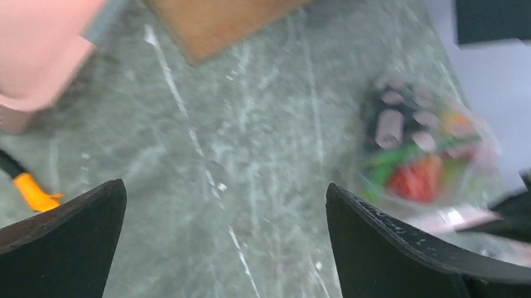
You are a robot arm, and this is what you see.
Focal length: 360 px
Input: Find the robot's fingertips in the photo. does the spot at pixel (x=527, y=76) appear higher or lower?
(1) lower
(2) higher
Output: 2
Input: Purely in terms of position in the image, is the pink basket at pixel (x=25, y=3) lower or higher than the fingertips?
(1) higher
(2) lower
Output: 1
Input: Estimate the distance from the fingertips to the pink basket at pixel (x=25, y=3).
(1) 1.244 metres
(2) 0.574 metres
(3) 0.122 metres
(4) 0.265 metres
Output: 4
